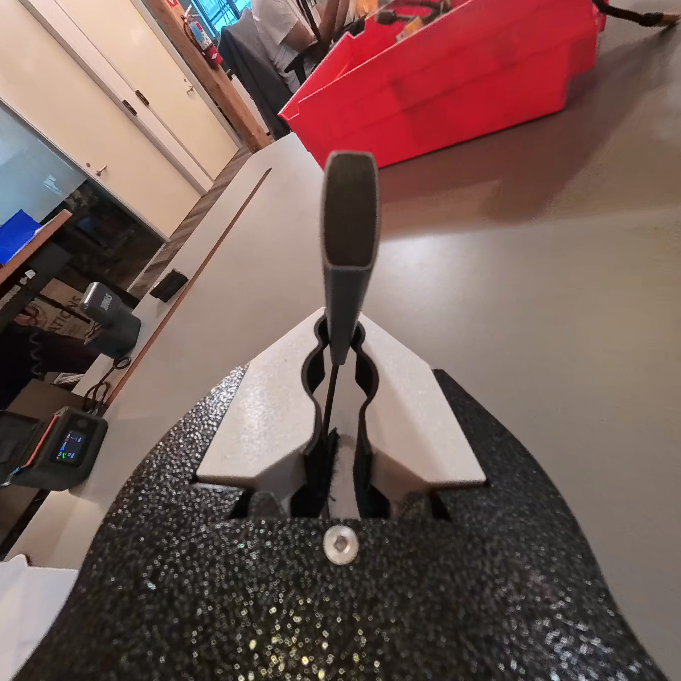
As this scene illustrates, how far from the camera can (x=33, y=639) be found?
5.10 inches

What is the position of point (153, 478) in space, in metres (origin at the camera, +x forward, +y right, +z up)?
(0.063, -0.041, -0.030)

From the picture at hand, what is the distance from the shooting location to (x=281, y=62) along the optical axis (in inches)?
69.85

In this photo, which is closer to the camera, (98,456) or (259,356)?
(259,356)

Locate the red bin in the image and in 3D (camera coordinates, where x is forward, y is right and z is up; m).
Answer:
(442, 99), at (0.278, 0.095, 0.227)

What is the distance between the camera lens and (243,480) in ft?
0.206

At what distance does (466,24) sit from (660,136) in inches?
6.30

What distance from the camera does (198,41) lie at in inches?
104.41

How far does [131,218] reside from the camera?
3.484m

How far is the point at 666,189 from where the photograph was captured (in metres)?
0.175

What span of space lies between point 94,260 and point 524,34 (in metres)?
4.160

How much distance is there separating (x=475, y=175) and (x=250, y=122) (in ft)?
12.538

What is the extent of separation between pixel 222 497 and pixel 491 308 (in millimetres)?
185

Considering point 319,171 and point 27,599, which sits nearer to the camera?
point 27,599

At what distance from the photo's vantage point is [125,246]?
3432 mm

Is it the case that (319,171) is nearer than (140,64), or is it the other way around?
(319,171)

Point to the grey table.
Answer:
[517, 332]

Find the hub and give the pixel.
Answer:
(349,223)

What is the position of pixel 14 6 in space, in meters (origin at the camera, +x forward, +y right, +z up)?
(2.681, -3.013, 3.083)

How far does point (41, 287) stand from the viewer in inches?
48.83
